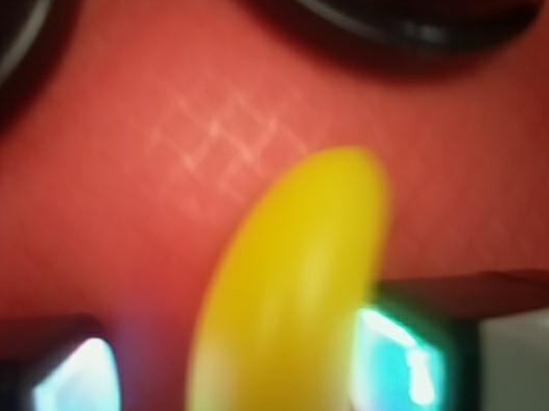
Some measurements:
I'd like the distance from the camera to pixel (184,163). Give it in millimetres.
approximately 78 mm
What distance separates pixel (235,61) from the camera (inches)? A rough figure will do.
approximately 3 in
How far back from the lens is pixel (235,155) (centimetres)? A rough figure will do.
approximately 8 cm
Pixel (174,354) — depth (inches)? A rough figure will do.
approximately 3 in
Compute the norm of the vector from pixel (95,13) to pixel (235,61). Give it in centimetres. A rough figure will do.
approximately 3 cm
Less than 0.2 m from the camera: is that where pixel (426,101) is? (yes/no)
yes
